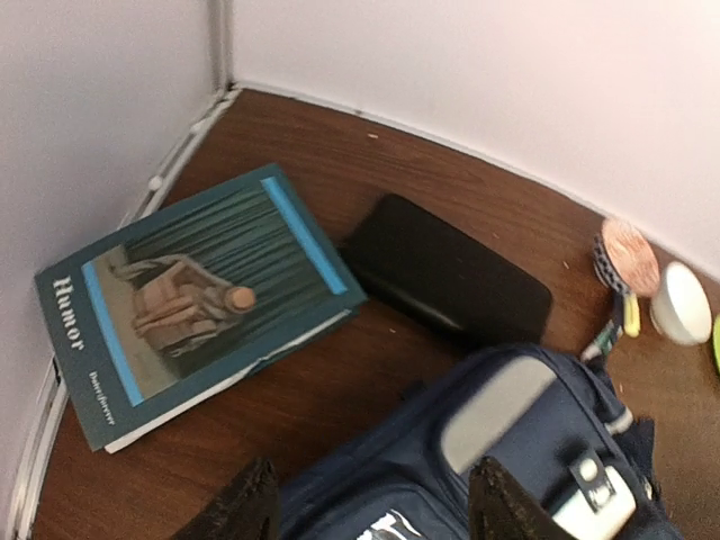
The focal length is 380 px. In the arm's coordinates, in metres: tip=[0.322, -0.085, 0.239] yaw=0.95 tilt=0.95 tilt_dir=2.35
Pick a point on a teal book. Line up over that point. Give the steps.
Teal book: pixel (165, 312)
Where the gripper would land: (317, 474)
Gap right in the picture ≈ -0.133 m
Gap up in the picture ≈ 0.117 m
Picture right, in the arm's axes = (cos(yaw), sin(yaw)) = (cos(0.95), sin(0.95)) = (0.582, 0.813)
Picture up, in the arm's axes = (-sin(yaw), cos(yaw)) = (-0.813, 0.582)
Move = gap right × picture right + gap up × picture up = -0.133 × (0.582, 0.813) + 0.117 × (-0.813, 0.582) = (-0.173, -0.040) m
New position = tip + move = (0.322, -0.085) + (-0.173, -0.040) = (0.149, -0.125) m
Distance to move = √((-0.173)² + (-0.040)²) = 0.178 m
Lined up already (within 0.02 m)? 0.178 ≥ 0.02, so no
